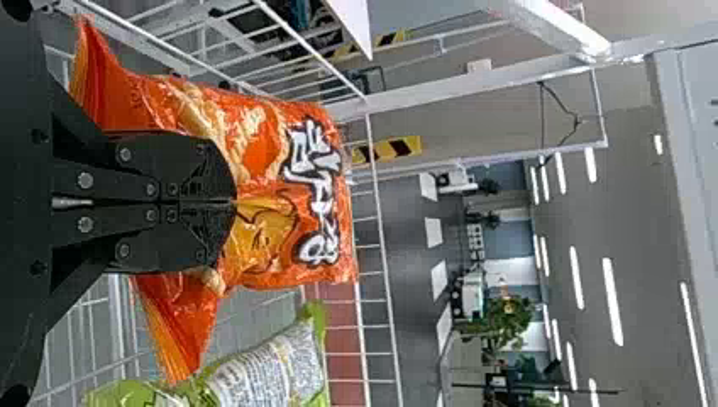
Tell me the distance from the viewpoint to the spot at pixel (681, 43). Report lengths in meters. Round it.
roughly 0.29 meters
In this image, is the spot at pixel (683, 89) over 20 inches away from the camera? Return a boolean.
false
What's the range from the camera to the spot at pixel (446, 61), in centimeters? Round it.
roughly 197 centimeters
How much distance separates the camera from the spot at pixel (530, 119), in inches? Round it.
roughly 71 inches
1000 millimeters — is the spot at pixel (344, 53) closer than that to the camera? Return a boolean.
false
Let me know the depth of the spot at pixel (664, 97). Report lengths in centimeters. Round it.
roughly 29 centimeters
